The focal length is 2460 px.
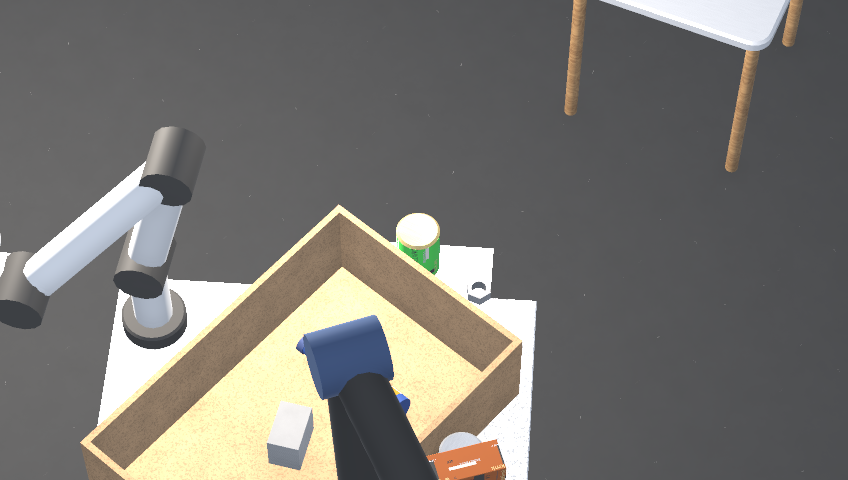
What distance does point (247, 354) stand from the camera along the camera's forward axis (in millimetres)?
4131

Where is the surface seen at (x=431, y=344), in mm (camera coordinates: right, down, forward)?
(13, 176, 4144)

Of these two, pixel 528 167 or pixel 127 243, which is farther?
pixel 528 167

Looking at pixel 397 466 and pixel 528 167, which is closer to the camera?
pixel 397 466

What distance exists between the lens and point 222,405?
4.08m

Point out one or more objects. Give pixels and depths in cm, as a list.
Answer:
- can [420, 240]: 413.1 cm

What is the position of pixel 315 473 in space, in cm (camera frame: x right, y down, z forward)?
(-17.7, 38.0, 400.9)

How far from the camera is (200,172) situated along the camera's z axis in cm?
538.8

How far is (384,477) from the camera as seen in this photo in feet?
10.35

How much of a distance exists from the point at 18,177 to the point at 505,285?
1.09 m

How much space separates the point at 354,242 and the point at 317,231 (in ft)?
0.28

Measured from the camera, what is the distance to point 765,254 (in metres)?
5.27

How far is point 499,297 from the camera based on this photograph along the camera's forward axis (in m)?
5.21

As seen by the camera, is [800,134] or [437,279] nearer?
[437,279]

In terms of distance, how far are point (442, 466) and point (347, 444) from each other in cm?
46.7

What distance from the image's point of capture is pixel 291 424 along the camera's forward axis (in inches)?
156.69

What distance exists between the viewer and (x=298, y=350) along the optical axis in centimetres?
409.9

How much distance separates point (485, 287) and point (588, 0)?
5.302 ft
